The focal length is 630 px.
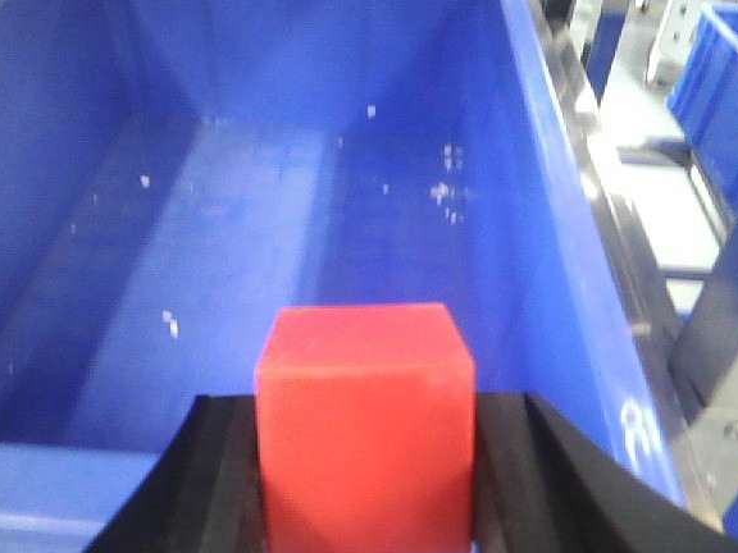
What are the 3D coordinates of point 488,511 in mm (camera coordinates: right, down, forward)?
(17, 34, 93)

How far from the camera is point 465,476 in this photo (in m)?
0.103

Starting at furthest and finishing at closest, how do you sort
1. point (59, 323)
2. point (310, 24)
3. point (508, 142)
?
point (310, 24), point (59, 323), point (508, 142)

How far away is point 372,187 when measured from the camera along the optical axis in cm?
54.9

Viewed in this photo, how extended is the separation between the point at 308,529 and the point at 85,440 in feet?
1.021

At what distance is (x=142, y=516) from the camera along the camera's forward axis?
8.1 cm

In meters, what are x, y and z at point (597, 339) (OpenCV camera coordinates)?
(0.081, 0.023, 0.227)

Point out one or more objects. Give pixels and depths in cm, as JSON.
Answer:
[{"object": "red block", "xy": [365, 428], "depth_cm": 9.9}]

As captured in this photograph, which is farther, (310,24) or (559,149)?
(310,24)

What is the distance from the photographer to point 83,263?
0.464 meters

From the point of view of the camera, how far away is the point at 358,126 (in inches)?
23.88

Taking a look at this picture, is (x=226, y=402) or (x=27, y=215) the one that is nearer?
(x=226, y=402)

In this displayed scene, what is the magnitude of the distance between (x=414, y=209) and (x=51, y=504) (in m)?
0.395

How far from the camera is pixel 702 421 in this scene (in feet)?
1.226

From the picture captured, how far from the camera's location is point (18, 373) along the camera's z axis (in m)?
0.395

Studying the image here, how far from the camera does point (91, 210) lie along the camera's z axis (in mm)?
505

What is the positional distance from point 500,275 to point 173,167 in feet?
1.045

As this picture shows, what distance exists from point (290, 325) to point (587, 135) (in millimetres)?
572
